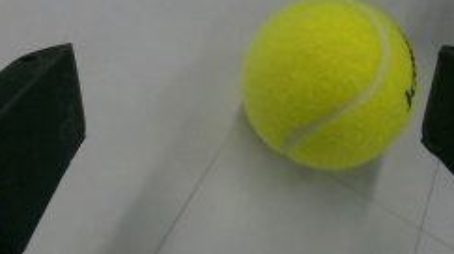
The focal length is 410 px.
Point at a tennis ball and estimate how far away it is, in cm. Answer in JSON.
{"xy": [327, 73], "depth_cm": 13.0}
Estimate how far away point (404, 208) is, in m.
0.178
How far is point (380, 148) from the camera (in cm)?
14.3
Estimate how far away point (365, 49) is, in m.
0.131
